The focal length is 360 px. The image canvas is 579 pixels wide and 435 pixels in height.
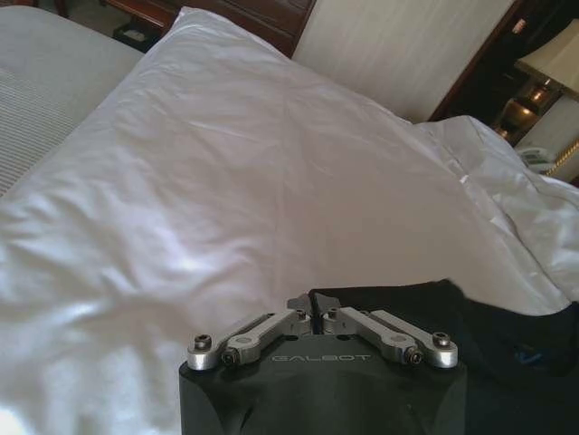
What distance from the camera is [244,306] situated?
0.363 meters

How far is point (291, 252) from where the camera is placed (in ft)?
1.490

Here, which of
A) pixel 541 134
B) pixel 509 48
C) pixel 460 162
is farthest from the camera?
pixel 509 48

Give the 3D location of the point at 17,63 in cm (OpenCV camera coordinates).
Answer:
(-62.6, -36.1, 81.1)

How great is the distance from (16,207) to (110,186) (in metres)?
0.091

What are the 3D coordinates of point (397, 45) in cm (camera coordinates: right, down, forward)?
(89.4, -147.4, 297.1)

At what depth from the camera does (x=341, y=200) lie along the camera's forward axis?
634 mm

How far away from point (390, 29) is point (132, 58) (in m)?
2.460

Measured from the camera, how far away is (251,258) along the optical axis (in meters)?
0.409

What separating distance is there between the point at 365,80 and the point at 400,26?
1.573ft

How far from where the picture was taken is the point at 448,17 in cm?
285.4

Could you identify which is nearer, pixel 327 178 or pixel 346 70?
pixel 327 178

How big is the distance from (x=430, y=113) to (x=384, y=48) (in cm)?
77.1

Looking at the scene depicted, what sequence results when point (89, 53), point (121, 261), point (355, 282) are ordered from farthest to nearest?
point (89, 53)
point (355, 282)
point (121, 261)

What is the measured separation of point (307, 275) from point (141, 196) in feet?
0.714

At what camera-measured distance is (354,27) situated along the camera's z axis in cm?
287.3

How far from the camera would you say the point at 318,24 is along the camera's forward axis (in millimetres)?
2848

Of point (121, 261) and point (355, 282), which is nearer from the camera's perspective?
point (121, 261)

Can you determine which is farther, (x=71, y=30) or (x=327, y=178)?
(x=71, y=30)

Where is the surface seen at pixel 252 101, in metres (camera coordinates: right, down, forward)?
(-0.084, -0.266, 0.786)

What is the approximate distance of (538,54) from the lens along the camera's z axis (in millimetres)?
1941

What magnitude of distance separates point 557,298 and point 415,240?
1.287 ft

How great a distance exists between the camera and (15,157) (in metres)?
0.605
